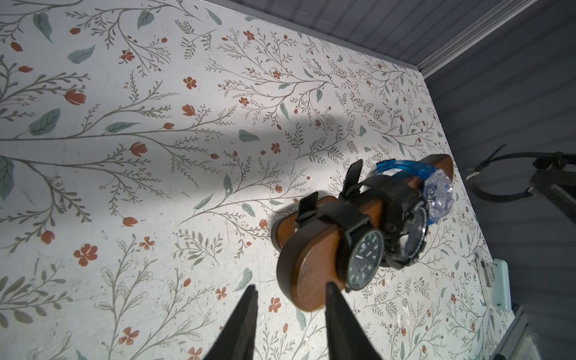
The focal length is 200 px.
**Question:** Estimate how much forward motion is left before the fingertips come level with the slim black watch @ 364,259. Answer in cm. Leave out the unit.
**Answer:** 3.2

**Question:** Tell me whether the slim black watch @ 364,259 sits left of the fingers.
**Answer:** Nope

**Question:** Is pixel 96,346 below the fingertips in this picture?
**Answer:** Yep

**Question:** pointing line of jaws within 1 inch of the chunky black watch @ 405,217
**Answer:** Nope

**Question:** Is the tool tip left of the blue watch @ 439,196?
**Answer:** Yep

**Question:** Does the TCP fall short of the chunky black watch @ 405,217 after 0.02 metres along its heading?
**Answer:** Yep

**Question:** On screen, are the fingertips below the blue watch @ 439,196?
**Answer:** Yep

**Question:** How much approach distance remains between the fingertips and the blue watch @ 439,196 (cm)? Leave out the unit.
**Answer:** 8.7

